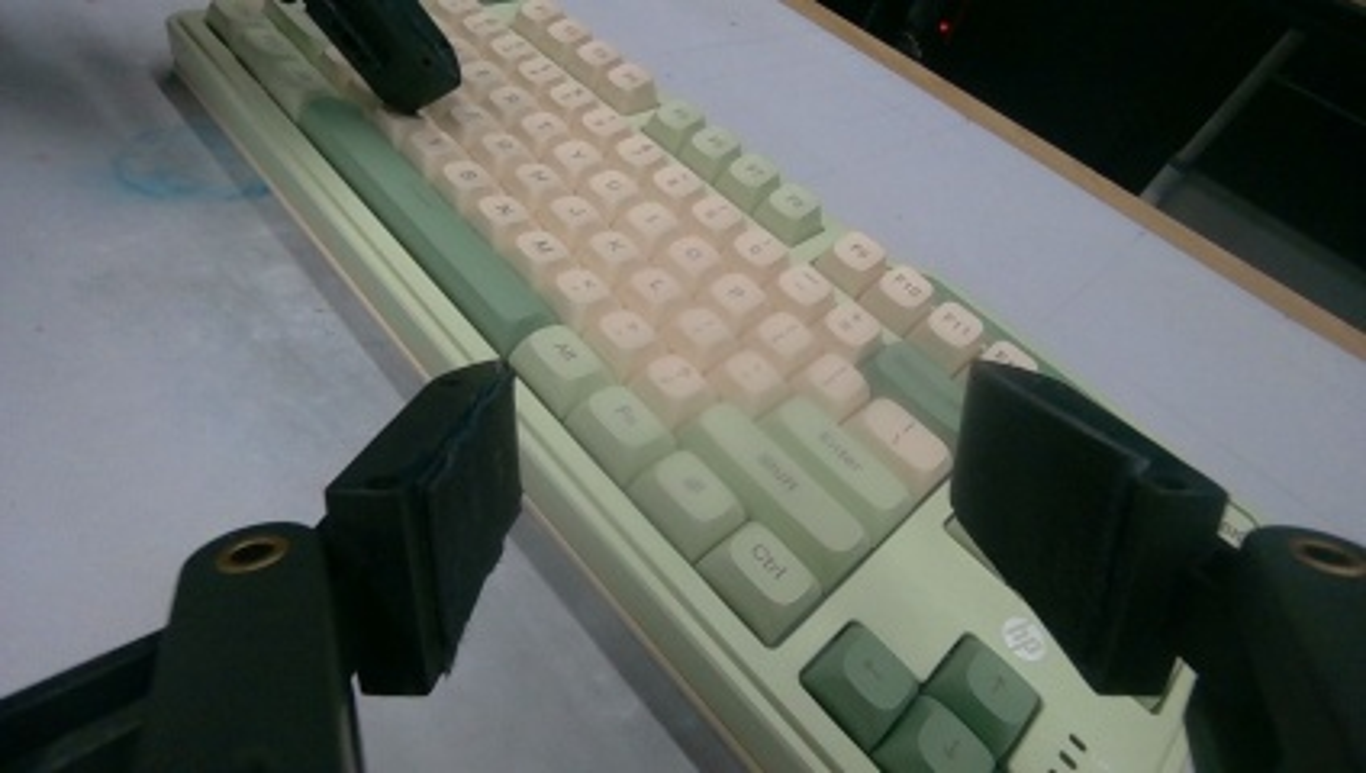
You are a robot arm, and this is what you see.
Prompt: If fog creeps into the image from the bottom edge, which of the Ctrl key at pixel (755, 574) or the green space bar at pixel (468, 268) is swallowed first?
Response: the Ctrl key

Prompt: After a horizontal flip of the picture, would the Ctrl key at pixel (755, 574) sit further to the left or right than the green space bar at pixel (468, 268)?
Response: left

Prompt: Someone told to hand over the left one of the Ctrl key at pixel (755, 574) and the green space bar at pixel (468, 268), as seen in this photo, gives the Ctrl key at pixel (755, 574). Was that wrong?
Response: yes

